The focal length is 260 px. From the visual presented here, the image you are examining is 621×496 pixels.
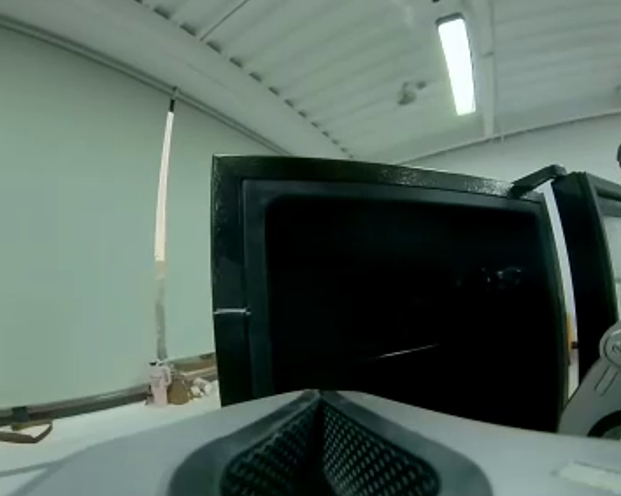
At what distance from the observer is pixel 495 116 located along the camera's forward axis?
2495 millimetres

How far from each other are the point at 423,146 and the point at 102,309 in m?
3.601

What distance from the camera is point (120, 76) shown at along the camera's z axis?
54.24 inches

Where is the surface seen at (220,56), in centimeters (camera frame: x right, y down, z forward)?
(-71.8, -154.1, 182.5)

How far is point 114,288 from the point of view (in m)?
1.281

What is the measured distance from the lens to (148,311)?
1.430m

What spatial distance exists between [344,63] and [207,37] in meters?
1.137

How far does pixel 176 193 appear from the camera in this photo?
5.569ft

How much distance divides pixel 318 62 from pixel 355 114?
83.8 cm

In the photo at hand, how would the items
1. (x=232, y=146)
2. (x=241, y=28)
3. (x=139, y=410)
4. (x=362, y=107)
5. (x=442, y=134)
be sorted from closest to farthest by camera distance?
(x=139, y=410) → (x=241, y=28) → (x=232, y=146) → (x=362, y=107) → (x=442, y=134)

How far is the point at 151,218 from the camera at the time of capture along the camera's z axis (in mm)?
1532

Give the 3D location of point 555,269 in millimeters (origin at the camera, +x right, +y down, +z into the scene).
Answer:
(279, 20, 237)

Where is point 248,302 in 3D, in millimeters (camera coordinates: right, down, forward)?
(-37, 32, 154)

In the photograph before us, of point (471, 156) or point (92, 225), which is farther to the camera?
point (471, 156)

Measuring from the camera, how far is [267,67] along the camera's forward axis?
2034mm

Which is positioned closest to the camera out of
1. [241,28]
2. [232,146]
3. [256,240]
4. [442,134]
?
[256,240]

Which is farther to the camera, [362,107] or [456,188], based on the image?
[362,107]

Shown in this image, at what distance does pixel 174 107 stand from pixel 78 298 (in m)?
1.471

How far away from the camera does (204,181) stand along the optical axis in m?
1.909

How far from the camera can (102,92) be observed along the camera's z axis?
1.282 m

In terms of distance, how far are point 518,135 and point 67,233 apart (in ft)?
13.837

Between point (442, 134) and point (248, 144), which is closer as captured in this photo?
point (248, 144)
